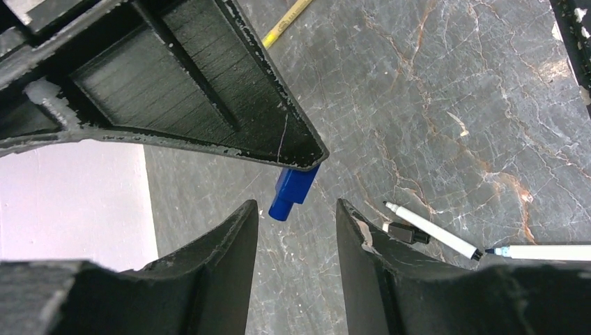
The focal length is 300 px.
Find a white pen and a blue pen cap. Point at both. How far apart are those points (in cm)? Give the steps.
White pen: at (432, 231), depth ≈ 24.4 cm
Blue pen cap: at (293, 192), depth ≈ 12.7 cm
Offset across the image ≈ 11.8 cm
Depth offset = 24.4 - 12.7 = 11.7 cm
Total distance = √(offset across the image² + depth offset²) = √(11.8² + 11.7²) = 16.6 cm
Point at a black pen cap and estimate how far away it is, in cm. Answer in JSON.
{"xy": [406, 233], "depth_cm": 25.3}
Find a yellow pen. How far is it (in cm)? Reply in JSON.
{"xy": [287, 23], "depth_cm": 34.8}
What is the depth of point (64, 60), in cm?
8.5
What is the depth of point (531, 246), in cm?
20.3
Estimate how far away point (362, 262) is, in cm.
7.6
